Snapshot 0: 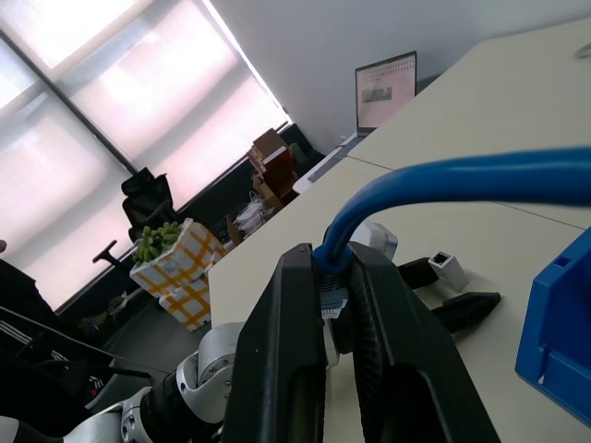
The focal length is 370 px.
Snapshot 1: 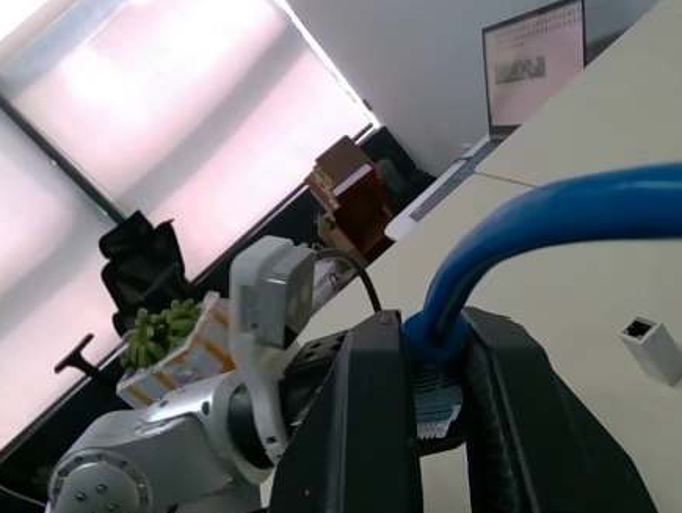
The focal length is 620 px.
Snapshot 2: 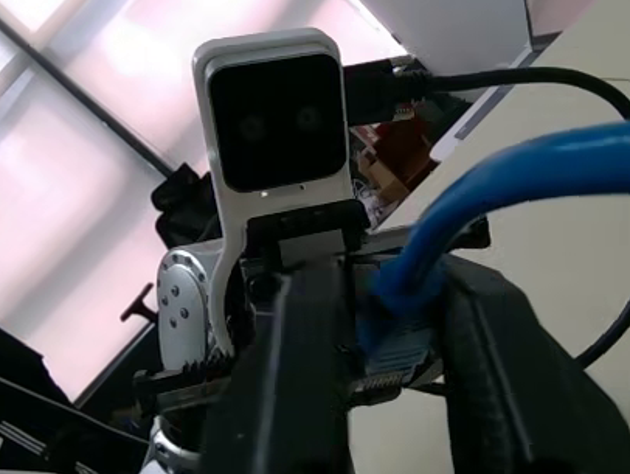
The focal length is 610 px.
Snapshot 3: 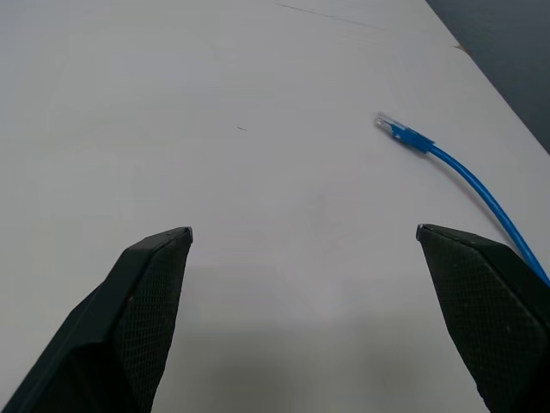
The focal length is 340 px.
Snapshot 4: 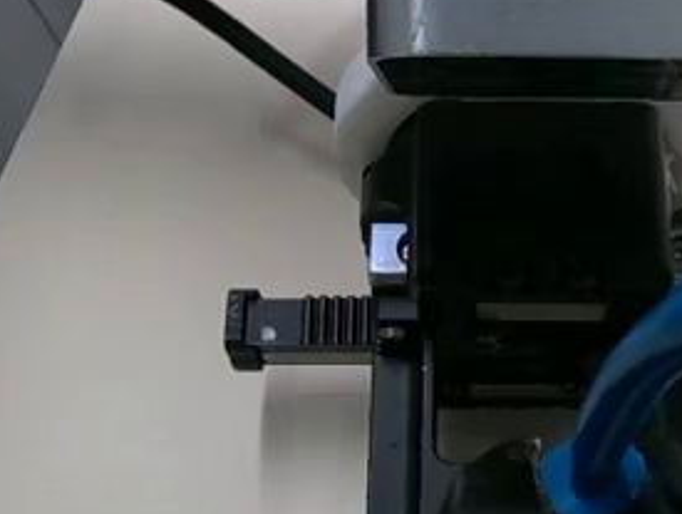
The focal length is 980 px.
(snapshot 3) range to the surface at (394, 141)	23 centimeters
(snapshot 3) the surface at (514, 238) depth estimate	18 centimeters
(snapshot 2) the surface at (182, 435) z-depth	30 centimeters
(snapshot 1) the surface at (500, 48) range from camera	113 centimeters
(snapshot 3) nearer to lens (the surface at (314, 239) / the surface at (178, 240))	The surface at (178, 240)
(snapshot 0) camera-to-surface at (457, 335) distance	30 centimeters
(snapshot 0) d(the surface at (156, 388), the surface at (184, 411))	4 centimeters
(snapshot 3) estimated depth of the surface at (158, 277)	7 centimeters
